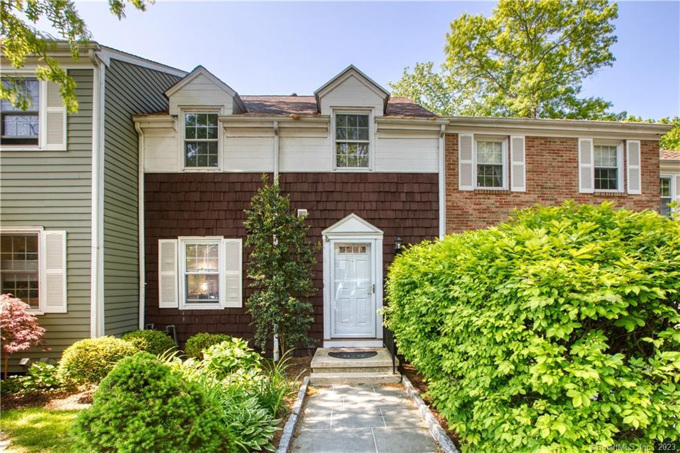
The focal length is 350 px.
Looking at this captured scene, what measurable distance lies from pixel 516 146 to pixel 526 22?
37.2 ft

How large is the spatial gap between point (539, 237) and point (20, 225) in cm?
833

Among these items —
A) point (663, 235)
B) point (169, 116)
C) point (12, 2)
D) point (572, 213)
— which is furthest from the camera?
point (169, 116)

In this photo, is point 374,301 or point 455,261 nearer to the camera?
point 455,261

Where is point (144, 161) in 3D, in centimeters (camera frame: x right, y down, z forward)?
(-427, -142, 769)

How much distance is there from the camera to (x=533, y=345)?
2.37m

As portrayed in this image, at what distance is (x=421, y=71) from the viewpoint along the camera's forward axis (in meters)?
21.8

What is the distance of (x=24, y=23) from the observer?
5.64 meters

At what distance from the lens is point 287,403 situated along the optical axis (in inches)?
193

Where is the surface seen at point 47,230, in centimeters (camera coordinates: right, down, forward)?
(-539, 7, 650)

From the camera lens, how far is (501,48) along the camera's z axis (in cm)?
1656

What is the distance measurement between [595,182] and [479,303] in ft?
26.0

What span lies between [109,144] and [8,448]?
196 inches

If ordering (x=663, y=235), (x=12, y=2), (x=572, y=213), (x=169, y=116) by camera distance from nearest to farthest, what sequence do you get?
(x=663, y=235), (x=572, y=213), (x=12, y=2), (x=169, y=116)

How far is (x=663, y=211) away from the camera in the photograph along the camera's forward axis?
1112cm

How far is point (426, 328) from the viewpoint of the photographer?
4.09 metres

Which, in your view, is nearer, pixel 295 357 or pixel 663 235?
pixel 663 235

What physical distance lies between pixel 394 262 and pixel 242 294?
3.36m

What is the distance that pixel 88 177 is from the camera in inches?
257

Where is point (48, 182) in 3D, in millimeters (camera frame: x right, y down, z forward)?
(-5421, -826, 6547)

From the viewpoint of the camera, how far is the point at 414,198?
7.90m

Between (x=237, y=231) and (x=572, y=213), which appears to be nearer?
(x=572, y=213)

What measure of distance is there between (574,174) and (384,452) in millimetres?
7896
